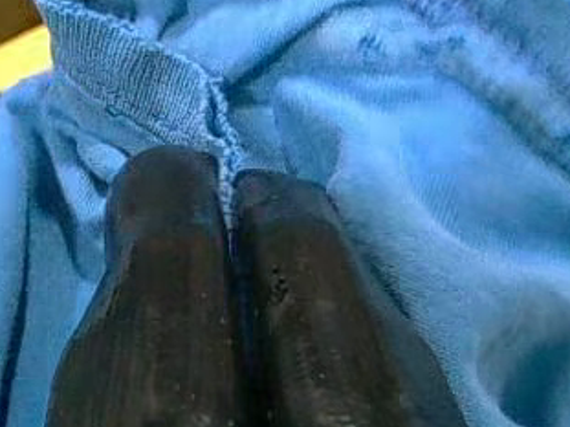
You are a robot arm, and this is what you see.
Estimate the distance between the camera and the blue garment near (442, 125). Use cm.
About 11.0 centimeters.
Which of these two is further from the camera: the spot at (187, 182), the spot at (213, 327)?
The spot at (187, 182).
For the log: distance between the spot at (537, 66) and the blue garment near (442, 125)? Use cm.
About 1.7 centimeters.
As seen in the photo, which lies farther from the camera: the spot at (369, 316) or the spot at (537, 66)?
The spot at (537, 66).
